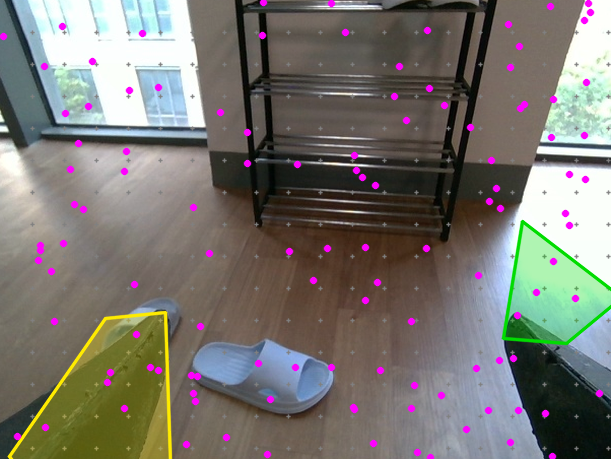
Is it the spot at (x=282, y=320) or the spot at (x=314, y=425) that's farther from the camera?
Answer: spot at (x=282, y=320)
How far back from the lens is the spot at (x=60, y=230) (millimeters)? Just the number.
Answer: 1118
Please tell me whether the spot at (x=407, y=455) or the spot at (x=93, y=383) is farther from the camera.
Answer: spot at (x=407, y=455)
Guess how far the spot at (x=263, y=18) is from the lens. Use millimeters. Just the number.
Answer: 1046
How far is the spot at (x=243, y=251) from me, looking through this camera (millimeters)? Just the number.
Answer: 1026
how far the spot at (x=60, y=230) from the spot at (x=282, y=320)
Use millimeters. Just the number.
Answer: 724
